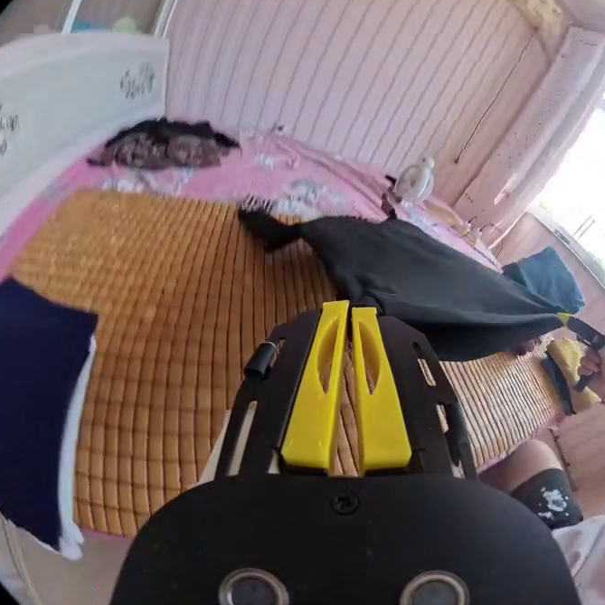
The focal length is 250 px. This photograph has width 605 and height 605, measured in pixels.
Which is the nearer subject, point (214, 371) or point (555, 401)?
point (214, 371)

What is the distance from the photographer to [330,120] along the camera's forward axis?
1455 millimetres

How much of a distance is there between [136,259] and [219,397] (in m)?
0.36

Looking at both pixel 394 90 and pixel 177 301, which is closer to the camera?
pixel 177 301

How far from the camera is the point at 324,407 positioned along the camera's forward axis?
73 mm

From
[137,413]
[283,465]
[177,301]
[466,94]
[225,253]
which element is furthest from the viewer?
[466,94]

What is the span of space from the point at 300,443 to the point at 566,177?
2363 millimetres

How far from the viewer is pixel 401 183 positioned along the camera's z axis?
1.23 metres

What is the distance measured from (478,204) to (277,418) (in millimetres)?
2351

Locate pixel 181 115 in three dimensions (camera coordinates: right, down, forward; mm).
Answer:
(-850, -1186, 1324)

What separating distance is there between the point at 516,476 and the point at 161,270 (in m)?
0.89

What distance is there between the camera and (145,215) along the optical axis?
60.8 centimetres

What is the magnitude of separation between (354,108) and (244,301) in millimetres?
1615

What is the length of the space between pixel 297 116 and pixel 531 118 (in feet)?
5.76

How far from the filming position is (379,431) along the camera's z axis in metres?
0.06

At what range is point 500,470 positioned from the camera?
1.324 ft

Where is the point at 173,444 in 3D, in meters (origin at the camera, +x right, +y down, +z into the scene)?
(-0.185, 0.189, 0.299)

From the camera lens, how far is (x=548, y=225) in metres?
1.22

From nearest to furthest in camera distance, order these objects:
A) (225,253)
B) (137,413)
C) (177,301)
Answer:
1. (137,413)
2. (177,301)
3. (225,253)

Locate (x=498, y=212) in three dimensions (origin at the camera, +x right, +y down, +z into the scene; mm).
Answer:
(1440, -694, 1460)

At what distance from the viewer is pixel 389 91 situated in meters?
1.28

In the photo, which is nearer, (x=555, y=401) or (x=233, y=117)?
(x=555, y=401)

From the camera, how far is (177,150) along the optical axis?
84.7 centimetres
